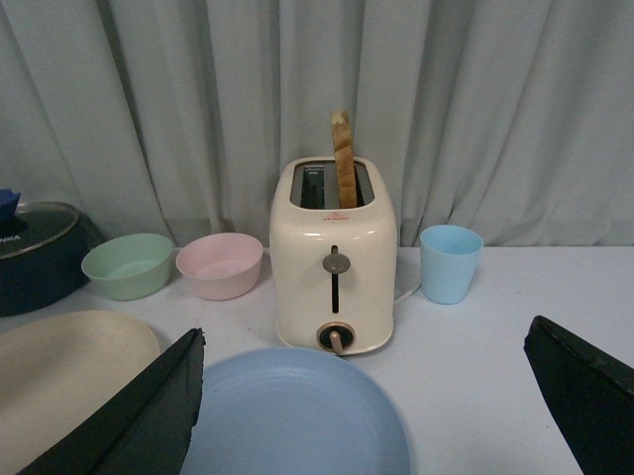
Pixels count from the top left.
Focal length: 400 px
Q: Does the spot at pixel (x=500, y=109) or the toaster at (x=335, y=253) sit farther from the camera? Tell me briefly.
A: Farther: the spot at pixel (x=500, y=109)
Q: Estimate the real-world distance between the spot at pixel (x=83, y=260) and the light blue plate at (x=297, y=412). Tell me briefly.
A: Roughly 36.3 cm.
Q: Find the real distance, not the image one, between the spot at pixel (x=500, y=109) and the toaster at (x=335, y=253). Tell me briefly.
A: Close to 31.0 cm.
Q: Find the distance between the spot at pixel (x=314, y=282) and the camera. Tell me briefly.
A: 37.3 cm, roughly.
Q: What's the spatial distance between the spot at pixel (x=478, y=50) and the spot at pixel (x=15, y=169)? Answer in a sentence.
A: That's roughly 64.7 cm.
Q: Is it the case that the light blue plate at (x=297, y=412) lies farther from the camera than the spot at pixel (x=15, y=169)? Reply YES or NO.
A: NO
